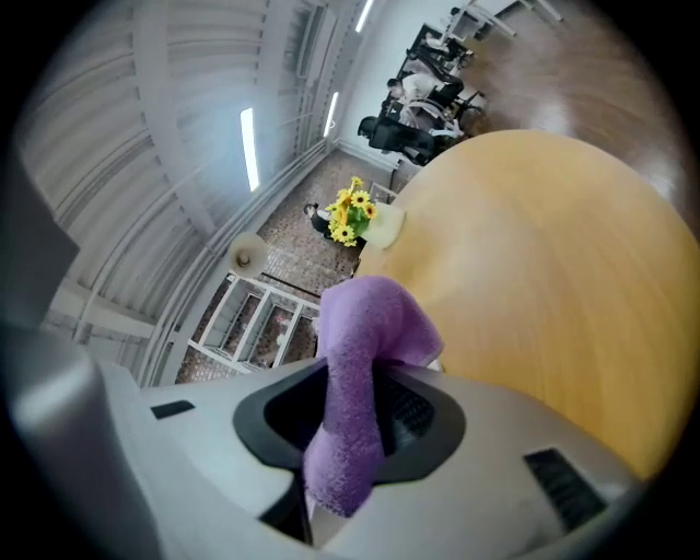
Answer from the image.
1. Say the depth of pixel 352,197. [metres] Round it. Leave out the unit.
0.3
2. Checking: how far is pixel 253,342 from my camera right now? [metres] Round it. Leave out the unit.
2.0
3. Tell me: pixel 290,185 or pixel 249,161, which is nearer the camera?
pixel 249,161
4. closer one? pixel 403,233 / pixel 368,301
pixel 368,301
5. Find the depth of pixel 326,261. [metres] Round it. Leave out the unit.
2.9
